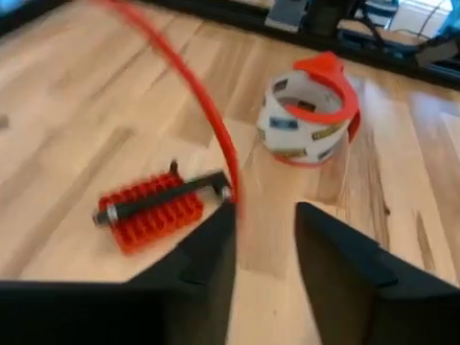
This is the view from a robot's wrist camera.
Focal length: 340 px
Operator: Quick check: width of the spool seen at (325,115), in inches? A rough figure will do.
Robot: 4 inches
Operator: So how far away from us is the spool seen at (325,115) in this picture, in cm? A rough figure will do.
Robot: 29 centimeters
